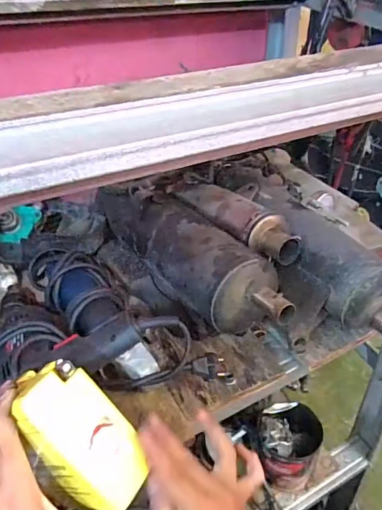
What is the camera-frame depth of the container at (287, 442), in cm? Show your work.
Edges: (290, 402), (290, 492)
Physical span across the view ≈ 21.1 cm
Apparent span = 492 − 402 = 90 px
Focal length ≈ 430 px
Distance from the camera = focal length × physical span / apparent span = 430 × 21.1 / 90 = 100.8 cm
